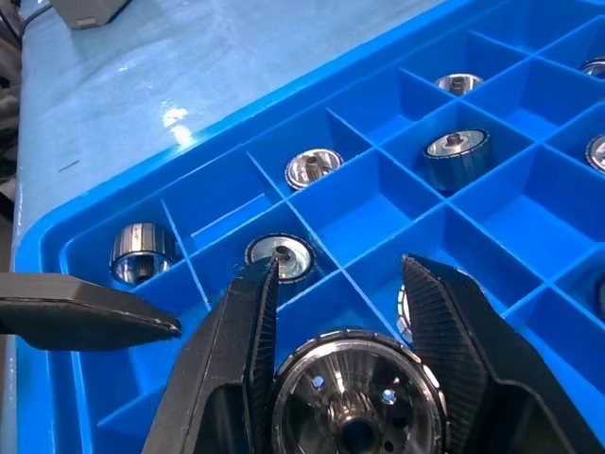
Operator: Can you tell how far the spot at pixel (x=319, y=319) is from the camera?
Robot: The estimated depth of the spot at pixel (x=319, y=319) from the camera is 17 cm.
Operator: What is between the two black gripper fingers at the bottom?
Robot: A shiny round metal part
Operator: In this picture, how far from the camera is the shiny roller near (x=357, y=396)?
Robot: In this image, the depth of the shiny roller near (x=357, y=396) is roughly 7 cm.
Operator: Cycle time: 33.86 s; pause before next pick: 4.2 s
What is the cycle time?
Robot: The cycle time is 33.86 s.
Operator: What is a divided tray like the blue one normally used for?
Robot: Sorting and holding small parts
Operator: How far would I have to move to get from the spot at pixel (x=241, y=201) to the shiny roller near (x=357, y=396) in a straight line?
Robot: Between the spot at pixel (x=241, y=201) and the shiny roller near (x=357, y=396), the distance is 18 cm.
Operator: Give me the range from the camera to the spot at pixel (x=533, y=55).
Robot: As far as I can tell, the spot at pixel (x=533, y=55) is 22 cm from the camera.
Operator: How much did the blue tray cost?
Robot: Can't tell from the photo
